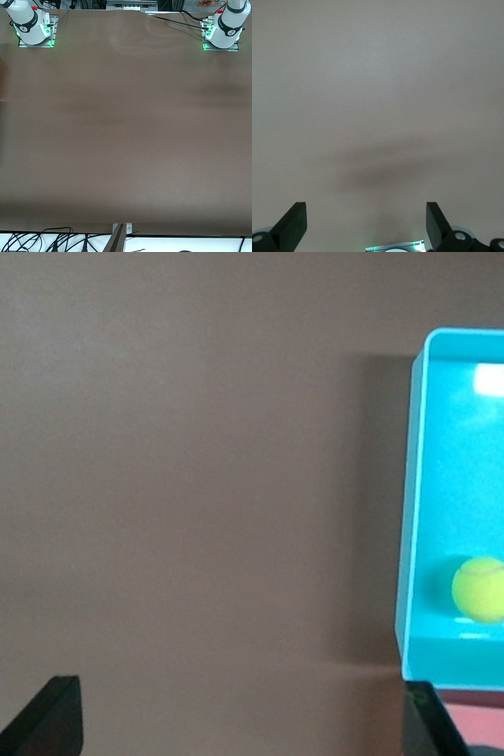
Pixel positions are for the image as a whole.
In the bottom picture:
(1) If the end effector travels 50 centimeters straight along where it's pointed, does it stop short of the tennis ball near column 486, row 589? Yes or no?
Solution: No.
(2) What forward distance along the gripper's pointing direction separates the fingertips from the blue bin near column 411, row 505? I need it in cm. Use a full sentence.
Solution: The gripper's remaining advance to be level with the blue bin near column 411, row 505 is 34.9 centimeters.
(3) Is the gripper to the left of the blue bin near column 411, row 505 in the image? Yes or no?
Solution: Yes.
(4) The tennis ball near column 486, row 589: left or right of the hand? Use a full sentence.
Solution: Aligning the TCP with the tennis ball near column 486, row 589 requires a shift to the right.
